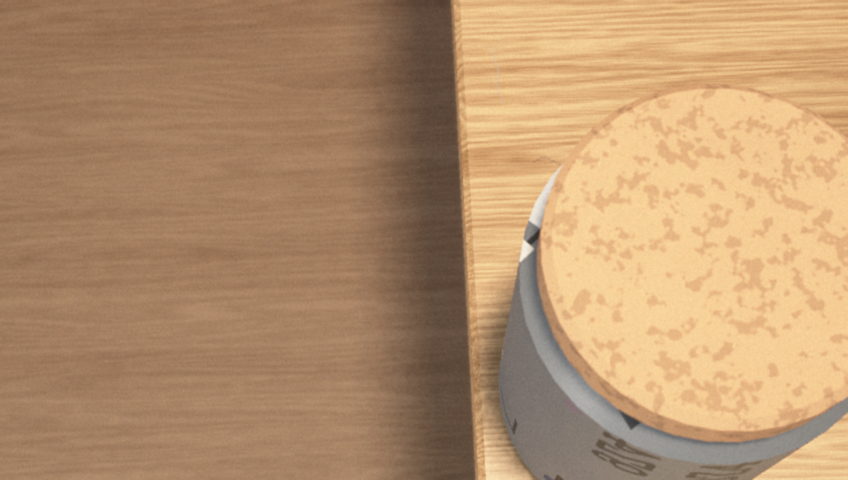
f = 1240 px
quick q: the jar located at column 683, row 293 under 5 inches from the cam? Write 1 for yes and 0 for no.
0

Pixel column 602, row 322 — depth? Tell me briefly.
It's 9.1 inches away.

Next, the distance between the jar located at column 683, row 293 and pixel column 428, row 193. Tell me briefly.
Looks like 33.2 inches.

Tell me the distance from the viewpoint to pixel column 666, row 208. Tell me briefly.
9.4 inches, roughly.

